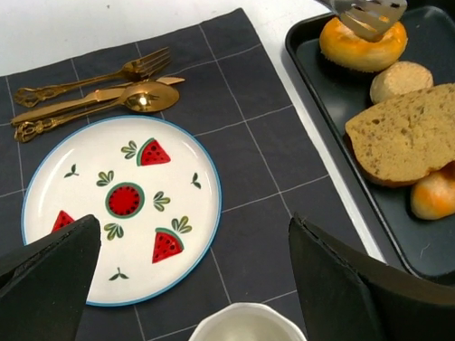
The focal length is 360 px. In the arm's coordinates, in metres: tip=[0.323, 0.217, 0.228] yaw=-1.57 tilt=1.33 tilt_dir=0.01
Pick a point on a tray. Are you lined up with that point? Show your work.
Tray: at (453, 250)
Where the gripper would land if it went straight down: (211, 295)
Gap right in the picture: about 0.236 m
Gap up in the picture: about 0.041 m
Picture right, in the arm's axes = (cos(yaw), sin(yaw)) = (cos(-1.57), sin(-1.57)) = (0.001, -1.000)
Picture up, in the arm's axes = (-sin(yaw), cos(yaw)) = (1.000, 0.001)
Move = gap right * picture right + gap up * picture up = 0.236 * (0.001, -1.000) + 0.041 * (1.000, 0.001) = (0.041, -0.236) m
Goal = tip + move = (0.323, 0.217) + (0.041, -0.236) = (0.364, -0.019) m
Distance to move = sqrt(0.041^2 + (-0.236)^2) = 0.240 m
Lined up (within 0.02 m)? 0.240 >= 0.02, so no
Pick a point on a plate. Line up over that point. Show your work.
Plate: at (137, 173)
Where the gripper would land if it went straight down: (211, 295)
Gap right in the picture: about -0.080 m
Gap up in the picture: about 0.129 m
Picture right, in the arm's axes = (cos(yaw), sin(yaw)) = (cos(-1.57), sin(-1.57)) = (0.001, -1.000)
Picture up, in the arm's axes = (-sin(yaw), cos(yaw)) = (1.000, 0.001)
Move = gap right * picture right + gap up * picture up = -0.080 * (0.001, -1.000) + 0.129 * (1.000, 0.001) = (0.129, 0.080) m
Goal = tip + move = (0.323, 0.217) + (0.129, 0.080) = (0.452, 0.297) m
Distance to move = sqrt(0.129^2 + 0.080^2) = 0.152 m
Lined up before moving (within 0.02 m)? 0.152 >= 0.02, so no
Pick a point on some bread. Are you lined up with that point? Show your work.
Bread: at (419, 132)
Where the gripper would land if it went straight down: (211, 295)
Gap right in the picture: about 0.203 m
Gap up in the picture: about 0.144 m
Picture right, in the arm's axes = (cos(yaw), sin(yaw)) = (cos(-1.57), sin(-1.57)) = (0.001, -1.000)
Picture up, in the arm's axes = (-sin(yaw), cos(yaw)) = (1.000, 0.001)
Move = gap right * picture right + gap up * picture up = 0.203 * (0.001, -1.000) + 0.144 * (1.000, 0.001) = (0.144, -0.203) m
Goal = tip + move = (0.323, 0.217) + (0.144, -0.203) = (0.467, 0.014) m
Distance to move = sqrt(0.144^2 + (-0.203)^2) = 0.249 m
Lined up (within 0.02 m)? 0.249 >= 0.02, so no
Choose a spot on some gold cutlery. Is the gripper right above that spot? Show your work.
Gold cutlery: at (137, 71)
Where the gripper would land if it went straight down: (211, 295)
Gap right in the picture: about -0.090 m
Gap up in the picture: about 0.263 m
Picture right, in the arm's axes = (cos(yaw), sin(yaw)) = (cos(-1.57), sin(-1.57)) = (0.001, -1.000)
Picture up, in the arm's axes = (-sin(yaw), cos(yaw)) = (1.000, 0.001)
Move = gap right * picture right + gap up * picture up = -0.090 * (0.001, -1.000) + 0.263 * (1.000, 0.001) = (0.263, 0.090) m
Goal = tip + move = (0.323, 0.217) + (0.263, 0.090) = (0.586, 0.307) m
Distance to move = sqrt(0.263^2 + 0.090^2) = 0.278 m
Lined up (within 0.02 m)? 0.278 >= 0.02, so no
